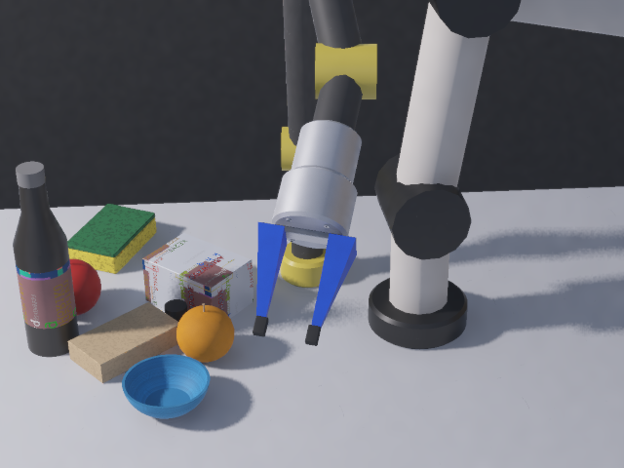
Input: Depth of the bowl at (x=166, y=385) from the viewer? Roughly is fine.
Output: roughly 1.4 m
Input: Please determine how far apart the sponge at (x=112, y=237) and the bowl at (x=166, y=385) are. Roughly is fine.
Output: roughly 0.3 m
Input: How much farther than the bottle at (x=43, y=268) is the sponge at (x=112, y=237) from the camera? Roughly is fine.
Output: roughly 0.2 m
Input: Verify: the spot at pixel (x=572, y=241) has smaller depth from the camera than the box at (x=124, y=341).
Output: no
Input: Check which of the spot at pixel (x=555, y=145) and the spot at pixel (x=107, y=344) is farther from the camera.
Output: the spot at pixel (x=555, y=145)
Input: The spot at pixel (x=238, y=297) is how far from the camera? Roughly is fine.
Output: roughly 1.5 m
